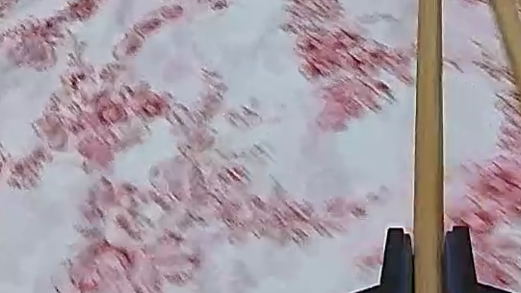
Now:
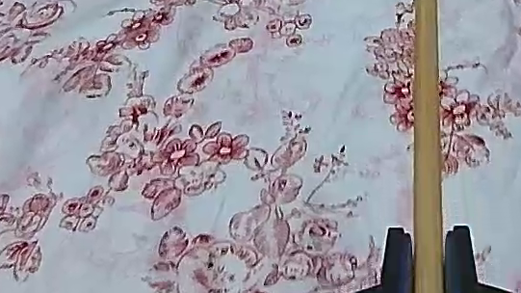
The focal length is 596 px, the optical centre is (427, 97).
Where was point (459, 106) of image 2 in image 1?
[366, 54]
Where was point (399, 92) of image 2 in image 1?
[310, 45]
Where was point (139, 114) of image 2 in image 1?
[78, 80]
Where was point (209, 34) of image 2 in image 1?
[143, 3]
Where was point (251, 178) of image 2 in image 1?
[171, 131]
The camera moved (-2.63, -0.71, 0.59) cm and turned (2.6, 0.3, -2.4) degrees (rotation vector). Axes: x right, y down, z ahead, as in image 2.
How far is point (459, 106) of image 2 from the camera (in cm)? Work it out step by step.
Match in image 1: (366, 54)
Lens distortion: small
With the camera's turn undone = (366, 54) rotated by (-2.6, -0.3, 2.4) degrees = (364, 79)
Parallax in x = 364 − 459 = -95 px
Pixels from centre = 364 − 427 = -63 px
Depth = (focal length × move right − pixels from centre × move ahead) / parallax = (596 × (-2.63) − (-63) × 0.59) / (-95) = (-1567.48 − (-37.17)) / (-95) = -1530.31 / (-95) = 16.1 cm
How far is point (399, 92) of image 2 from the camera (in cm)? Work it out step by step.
Match in image 1: (310, 45)
Lens distortion: small
With the camera's turn undone = (310, 45) rotated by (-2.6, -0.3, 2.4) degrees = (309, 67)
Parallax in x = 309 − 399 = -90 px
Pixels from centre = 309 − 427 = -118 px
Depth = (focal length × move right − pixels from centre × move ahead) / parallax = (596 × (-2.63) − (-118) × 0.59) / (-90) = (-1567.48 − (-69.62)) / (-90) = -1497.86 / (-90) = 16.6 cm
